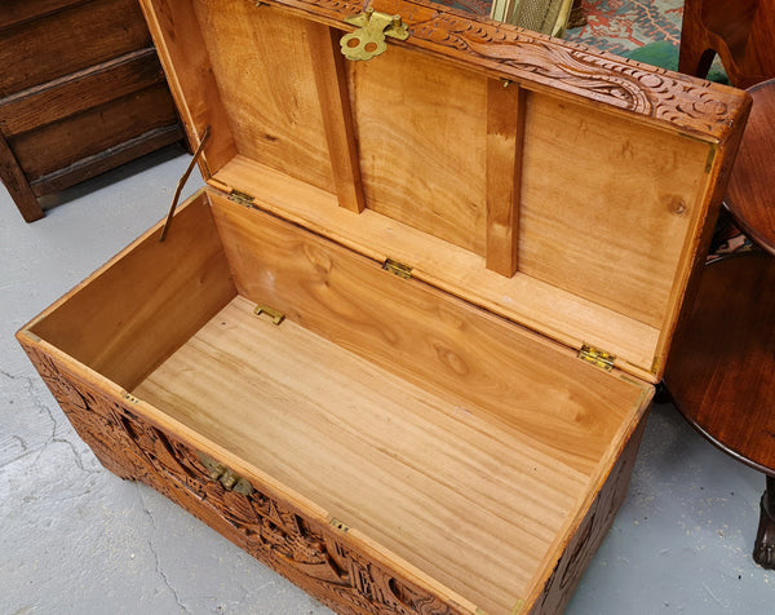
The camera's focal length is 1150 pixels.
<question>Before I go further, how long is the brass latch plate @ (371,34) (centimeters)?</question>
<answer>10.8 cm</answer>
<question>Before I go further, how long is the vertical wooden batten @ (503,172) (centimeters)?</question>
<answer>33.6 cm</answer>
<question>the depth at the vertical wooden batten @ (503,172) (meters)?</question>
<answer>2.031 m</answer>
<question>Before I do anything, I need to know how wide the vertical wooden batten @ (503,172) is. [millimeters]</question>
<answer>59 mm</answer>
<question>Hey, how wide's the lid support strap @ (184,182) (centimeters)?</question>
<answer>1.2 cm</answer>
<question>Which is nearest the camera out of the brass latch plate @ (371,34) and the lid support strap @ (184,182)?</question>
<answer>the brass latch plate</answer>
